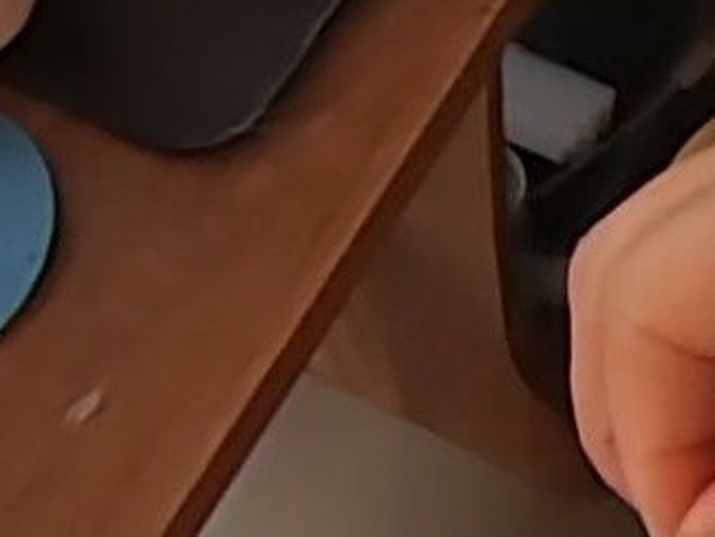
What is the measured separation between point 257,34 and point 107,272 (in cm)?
5.4

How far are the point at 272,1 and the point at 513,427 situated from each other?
60.9 cm

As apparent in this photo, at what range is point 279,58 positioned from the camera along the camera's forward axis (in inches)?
10.90

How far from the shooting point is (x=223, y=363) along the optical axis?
0.253m

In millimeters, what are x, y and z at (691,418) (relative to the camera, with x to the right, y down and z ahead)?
(46, 21, 202)

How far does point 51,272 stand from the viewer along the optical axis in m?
0.263

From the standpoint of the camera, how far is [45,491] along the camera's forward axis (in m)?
0.245

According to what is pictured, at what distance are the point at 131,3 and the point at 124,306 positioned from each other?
62 millimetres

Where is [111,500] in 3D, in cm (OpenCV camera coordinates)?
(-4.0, 3.8, 24.3)

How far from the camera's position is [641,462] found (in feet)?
0.678

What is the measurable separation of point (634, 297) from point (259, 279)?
8.2cm

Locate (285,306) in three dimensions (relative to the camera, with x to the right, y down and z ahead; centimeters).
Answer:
(-1.2, 0.7, 25.7)

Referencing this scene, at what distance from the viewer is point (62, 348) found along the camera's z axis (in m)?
0.257

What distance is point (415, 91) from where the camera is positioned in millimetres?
275

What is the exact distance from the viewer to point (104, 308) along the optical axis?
10.21 inches

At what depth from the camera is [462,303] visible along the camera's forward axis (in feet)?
2.641
